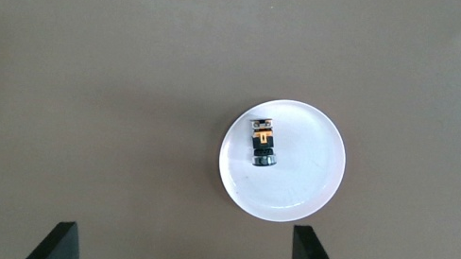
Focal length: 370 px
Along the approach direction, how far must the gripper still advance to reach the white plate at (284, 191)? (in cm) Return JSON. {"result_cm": 38.2}
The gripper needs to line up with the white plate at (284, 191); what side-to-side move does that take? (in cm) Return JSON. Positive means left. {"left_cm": -12.4}
